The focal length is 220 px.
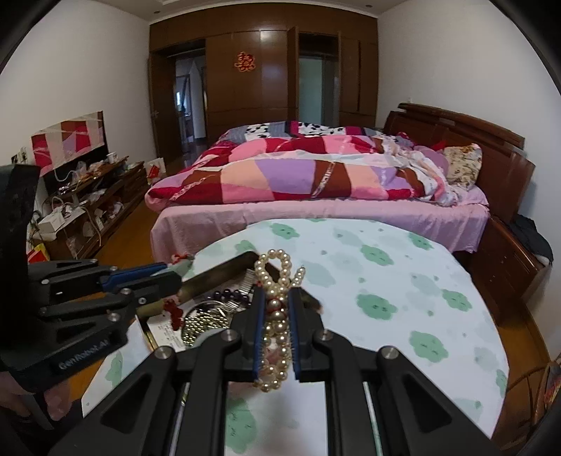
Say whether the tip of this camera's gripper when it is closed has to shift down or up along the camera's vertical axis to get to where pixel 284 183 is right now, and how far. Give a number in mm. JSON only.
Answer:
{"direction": "up", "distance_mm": 264}

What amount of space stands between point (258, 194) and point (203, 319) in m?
0.68

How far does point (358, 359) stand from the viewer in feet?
0.22

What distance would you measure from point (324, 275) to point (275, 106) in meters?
3.12

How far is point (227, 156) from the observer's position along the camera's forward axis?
43.99 inches

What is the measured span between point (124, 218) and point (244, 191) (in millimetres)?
1544

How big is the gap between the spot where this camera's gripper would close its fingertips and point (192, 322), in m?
0.17

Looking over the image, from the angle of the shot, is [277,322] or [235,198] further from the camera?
[235,198]

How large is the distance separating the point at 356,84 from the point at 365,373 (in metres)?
3.56

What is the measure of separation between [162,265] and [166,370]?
0.376 feet

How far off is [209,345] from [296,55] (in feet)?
10.55

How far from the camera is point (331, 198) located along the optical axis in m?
0.90

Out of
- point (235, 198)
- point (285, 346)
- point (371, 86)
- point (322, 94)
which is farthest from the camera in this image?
point (322, 94)

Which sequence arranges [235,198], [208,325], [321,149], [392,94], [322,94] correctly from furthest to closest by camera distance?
[322,94], [392,94], [321,149], [235,198], [208,325]

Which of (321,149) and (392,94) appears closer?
(321,149)

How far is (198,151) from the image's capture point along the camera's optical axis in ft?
12.05

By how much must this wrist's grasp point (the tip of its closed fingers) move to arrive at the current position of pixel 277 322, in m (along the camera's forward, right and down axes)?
(-0.016, 0.001, 0.010)

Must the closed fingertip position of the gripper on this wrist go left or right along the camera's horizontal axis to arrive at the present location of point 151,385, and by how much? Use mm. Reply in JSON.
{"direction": "left", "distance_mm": 39}

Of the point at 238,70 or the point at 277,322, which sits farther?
the point at 238,70

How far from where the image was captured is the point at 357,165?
96.8 cm

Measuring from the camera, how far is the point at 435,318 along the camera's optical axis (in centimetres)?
24.7

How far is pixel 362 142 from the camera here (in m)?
1.18

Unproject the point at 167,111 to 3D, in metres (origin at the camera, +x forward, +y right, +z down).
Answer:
(2.871, -1.809, -2.188)

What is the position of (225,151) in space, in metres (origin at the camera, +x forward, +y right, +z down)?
(1.281, -0.312, -0.567)

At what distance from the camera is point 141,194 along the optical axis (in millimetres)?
1965

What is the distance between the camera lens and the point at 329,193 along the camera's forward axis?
883mm

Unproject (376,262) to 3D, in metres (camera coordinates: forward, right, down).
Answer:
(0.359, 0.188, 0.043)
